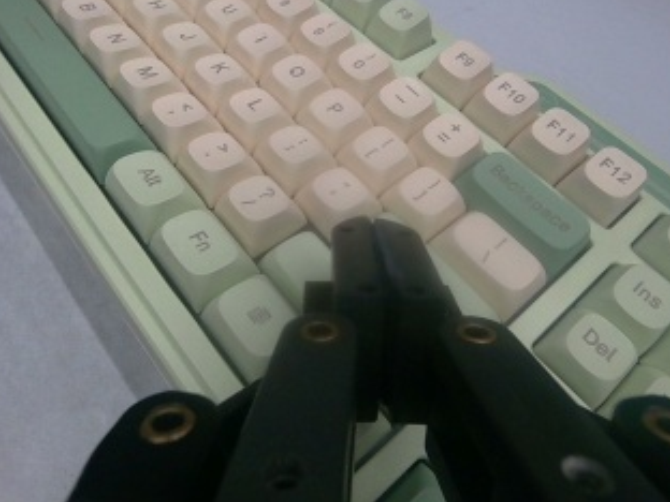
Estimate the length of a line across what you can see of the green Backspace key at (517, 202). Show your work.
Real span ≈ 3.6 cm
Opposite edges: (477, 163), (576, 258)
Span in pixels = √((576 − 477)² + (258 − 163)²) = 137 px
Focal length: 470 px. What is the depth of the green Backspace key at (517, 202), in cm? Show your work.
Depth = focal length × real span ÷ span in pixels = 470 × 3.6 ÷ 137 = 12.4 cm
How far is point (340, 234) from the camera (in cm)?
9.5
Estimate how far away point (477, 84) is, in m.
0.146
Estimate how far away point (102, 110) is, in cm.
12.7
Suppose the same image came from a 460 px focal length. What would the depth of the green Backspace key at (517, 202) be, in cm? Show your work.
Depth = focal length × real span ÷ span in pixels = 460 × 3.6 ÷ 137 = 12.1 cm
